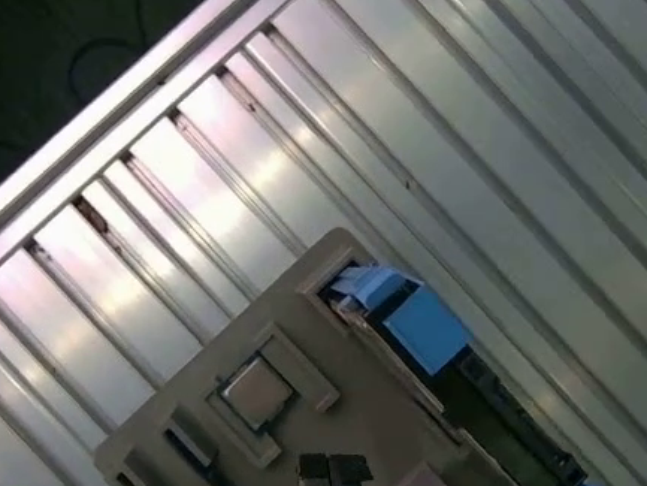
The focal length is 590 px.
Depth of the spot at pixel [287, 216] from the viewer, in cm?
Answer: Maybe 37.0 cm.
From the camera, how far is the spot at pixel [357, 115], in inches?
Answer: The camera is 14.9 in from the spot at pixel [357, 115].
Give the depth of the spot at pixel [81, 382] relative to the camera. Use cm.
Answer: Somewhere near 35.4 cm.
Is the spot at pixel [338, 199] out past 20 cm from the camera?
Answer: Yes.
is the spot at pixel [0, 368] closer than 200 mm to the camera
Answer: No.
